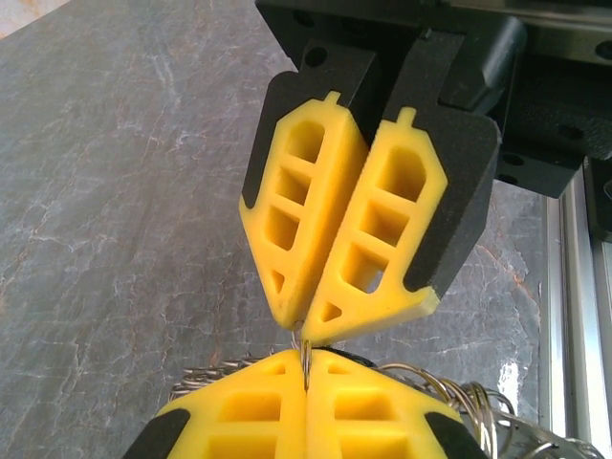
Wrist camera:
How far does the camera sit from the spot at pixel 246,397?
About 2.8 inches.

how far away is the spot at pixel 510,145 from the spot at pixel 52,324
About 11.4 inches.

The spot at pixel 70,206 further away than the spot at pixel 132,281? Reply YES or NO.
YES.

From this vantage point, how far off is the spot at pixel 52,324?
About 10.1 inches.

How far off is the spot at pixel 447,297 from the spot at pixel 70,206?
About 12.4 inches.

Between the spot at pixel 447,297 and the spot at pixel 510,145, what's closest to the camera?
The spot at pixel 510,145.

Distance from the spot at pixel 132,281 to the spot at pixel 327,46?
About 9.3 inches.

